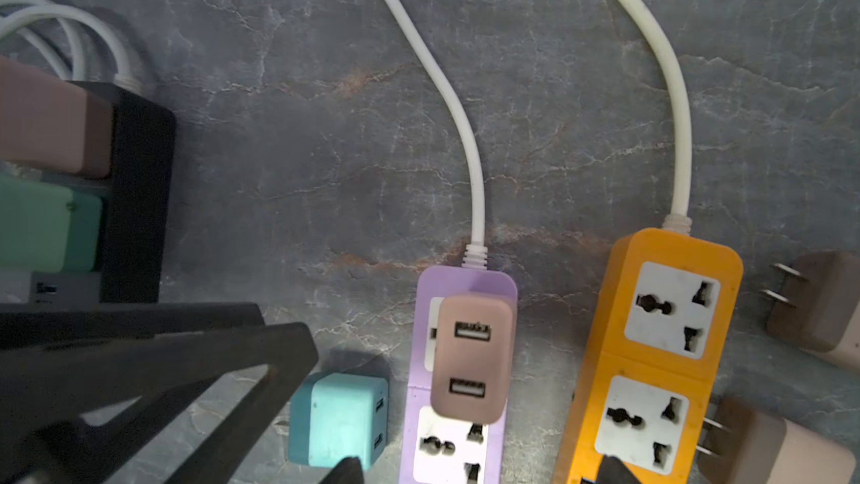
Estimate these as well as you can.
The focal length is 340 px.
Operator: Would pushing the teal adapter to the left, as seen from the camera, move it toward the pink-brown plug?
Robot: No
Operator: From the camera's view, which side of the pink-brown plug should I push, right or left, to slide it away from the teal adapter?
Robot: Left
Operator: Of the pink-brown plug and the teal adapter, is the pink-brown plug the one that isn't nearer the camera?
Robot: No
Operator: Is the sign of range_to(the pink-brown plug) minus range_to(the teal adapter) positive or negative?
Robot: Negative
